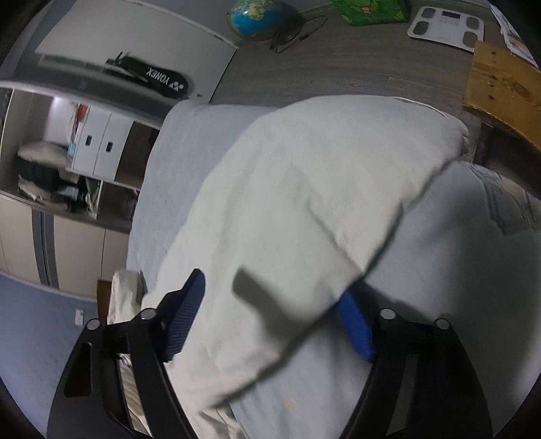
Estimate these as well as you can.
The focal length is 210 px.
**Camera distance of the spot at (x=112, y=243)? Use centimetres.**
Its depth is about 130 cm.

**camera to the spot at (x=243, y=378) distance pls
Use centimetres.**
Depth: 12 cm.

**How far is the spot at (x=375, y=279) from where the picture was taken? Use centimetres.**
I'd say 9 cm.

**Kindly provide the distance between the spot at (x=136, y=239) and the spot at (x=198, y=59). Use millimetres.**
Best guess: 1576 mm.

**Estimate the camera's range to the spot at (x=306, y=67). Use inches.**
The spot at (x=306, y=67) sits about 33 in away.

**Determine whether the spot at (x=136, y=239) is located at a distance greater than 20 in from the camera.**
yep

